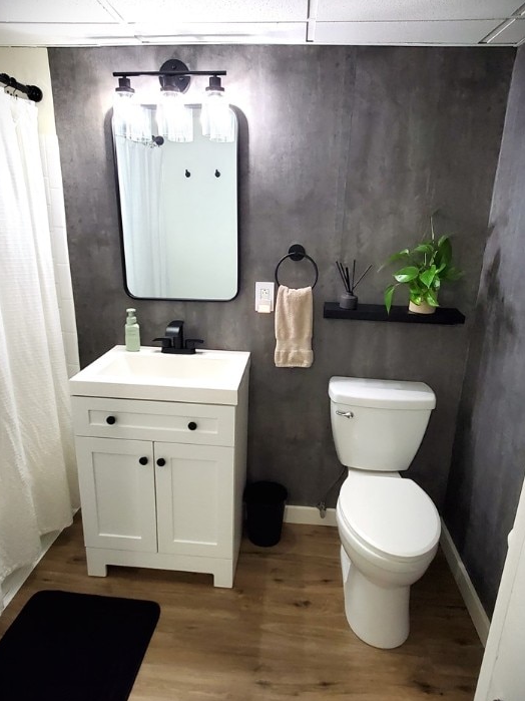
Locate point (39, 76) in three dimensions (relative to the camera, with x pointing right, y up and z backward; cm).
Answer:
(-92, 113, -187)

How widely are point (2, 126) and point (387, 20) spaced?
54.6 inches

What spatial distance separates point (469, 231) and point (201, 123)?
1189mm

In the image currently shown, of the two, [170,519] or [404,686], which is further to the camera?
[170,519]

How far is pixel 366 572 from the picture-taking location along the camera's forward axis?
5.19ft

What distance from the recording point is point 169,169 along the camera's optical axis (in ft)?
6.40

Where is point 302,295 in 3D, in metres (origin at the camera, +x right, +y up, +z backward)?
(0.17, 0.24, -1.96)

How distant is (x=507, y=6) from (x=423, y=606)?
2159mm

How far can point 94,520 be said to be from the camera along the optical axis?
1.87 m

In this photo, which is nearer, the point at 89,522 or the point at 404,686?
the point at 404,686

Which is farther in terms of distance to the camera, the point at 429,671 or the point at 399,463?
the point at 399,463

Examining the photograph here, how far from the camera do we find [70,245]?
2.07 m

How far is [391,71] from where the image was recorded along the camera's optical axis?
69.3 inches

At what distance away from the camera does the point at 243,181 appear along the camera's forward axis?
1919 millimetres

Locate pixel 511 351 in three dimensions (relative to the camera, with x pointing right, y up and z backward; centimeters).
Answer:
(91, 0, -163)

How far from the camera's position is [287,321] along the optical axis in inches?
79.0

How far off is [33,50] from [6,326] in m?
1.13

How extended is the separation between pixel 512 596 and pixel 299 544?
1725mm

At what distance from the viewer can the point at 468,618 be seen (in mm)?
1800

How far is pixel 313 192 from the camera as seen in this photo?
1.91m

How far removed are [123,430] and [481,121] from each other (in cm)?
186
